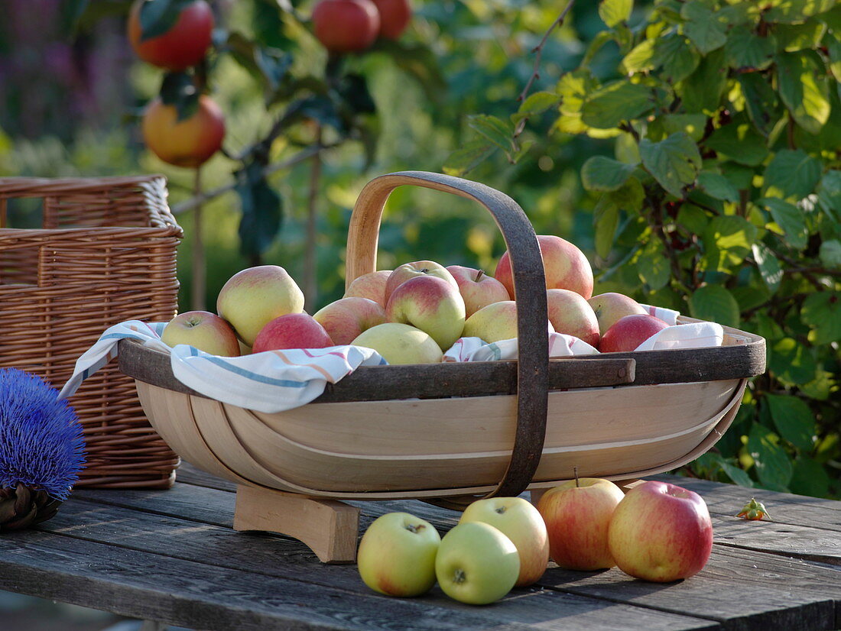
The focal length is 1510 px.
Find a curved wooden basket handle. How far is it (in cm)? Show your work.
Position in the image: (523, 299)
Endpoints: (414, 170), (538, 463)
Apparent span = sqrt((538 - 414)^2 + (463 - 170)^2) = 318 px
Actual span ≈ 23.6 cm
Depth = focal length * actual span / apparent span = 1510 * 23.6 / 318 = 112.1 cm
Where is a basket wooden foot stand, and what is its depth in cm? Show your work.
Position in the image: (301, 520)
Endpoints: (237, 499), (355, 538)
Apparent span = sqrt((355 - 237)^2 + (538 - 499)^2) = 124 px
Actual span ≈ 9.7 cm
Depth = focal length * actual span / apparent span = 1510 * 9.7 / 124 = 118.1 cm
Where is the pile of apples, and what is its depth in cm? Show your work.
Position in the image: (414, 311)
Endpoints: (166, 328), (657, 319)
Apparent span = sqrt((657 - 166)^2 + (328 - 319)^2) = 491 px
Actual span ≈ 39.2 cm
Depth = focal length * actual span / apparent span = 1510 * 39.2 / 491 = 120.6 cm
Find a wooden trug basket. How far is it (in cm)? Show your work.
Position in the image: (452, 409)
Endpoints: (169, 444), (759, 373)
Apparent span = sqrt((759 - 169)^2 + (444 - 373)^2) = 594 px
Actual span ≈ 44.7 cm
Depth = focal length * actual span / apparent span = 1510 * 44.7 / 594 = 113.6 cm
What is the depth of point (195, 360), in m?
1.091
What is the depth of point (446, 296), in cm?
118.6
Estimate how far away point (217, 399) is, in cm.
107.7
